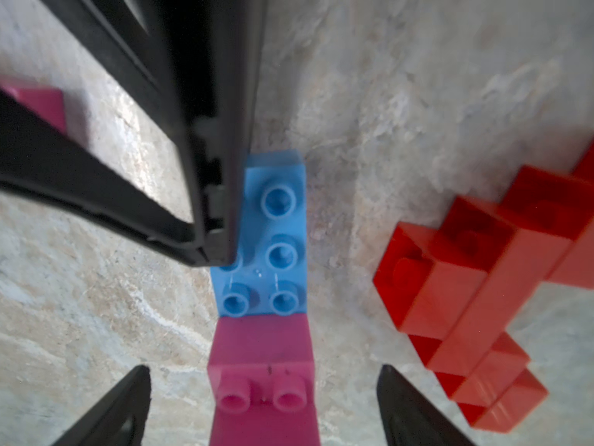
Gripper needs to face the red lego seen at (429, 280). What's the shift across and up/down? Roughly is fine. Tell me briefly.
6 centimetres right and 3 centimetres up in the tool frame.
What would it take, sideways and vertically, for the arm to point at the blue brick seen at (262, 284)? Roughly is fine. Tell me briefly.
Shift 0 centimetres left and 3 centimetres up.
Distance and direction, both horizontal and vertical, from the gripper's aim to the pink brick seen at (262, 364)? Roughly is fine. Tell me briefly.
Translate 0 centimetres left and 2 centimetres up.
